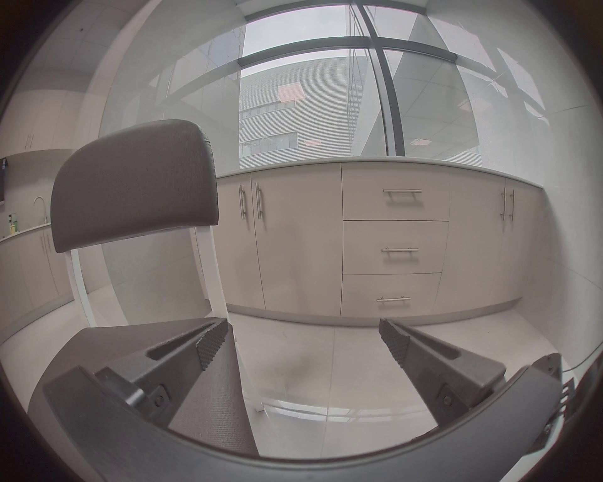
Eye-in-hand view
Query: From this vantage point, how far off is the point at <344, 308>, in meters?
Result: 0.703
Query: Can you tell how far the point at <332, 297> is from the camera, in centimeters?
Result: 70.2
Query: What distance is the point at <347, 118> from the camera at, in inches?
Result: 42.0
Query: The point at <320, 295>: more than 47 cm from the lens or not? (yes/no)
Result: Yes
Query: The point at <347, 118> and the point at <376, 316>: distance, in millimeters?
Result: 1381
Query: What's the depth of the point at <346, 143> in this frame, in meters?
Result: 1.120
